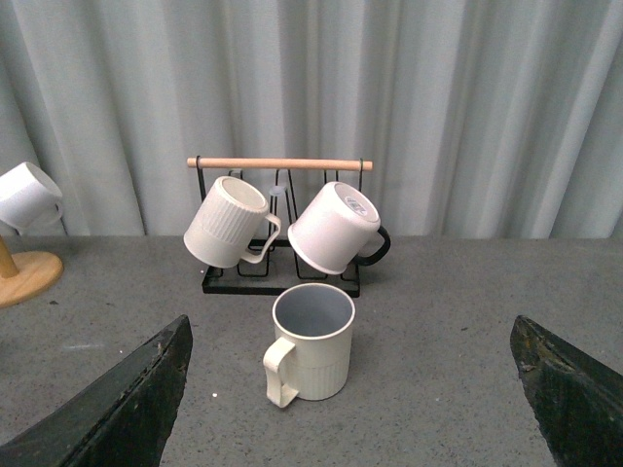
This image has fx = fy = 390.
If the hand keeps moving straight where it points, how far until the fingertips are level with the cup near (308,359)?
0.185 m

in my own camera frame should I move up or down so I'm pointing straight at the cup near (308,359)
down

Could you tell me how far to the left or right the cup near (308,359) is from the fingers?
left: 0.013 m

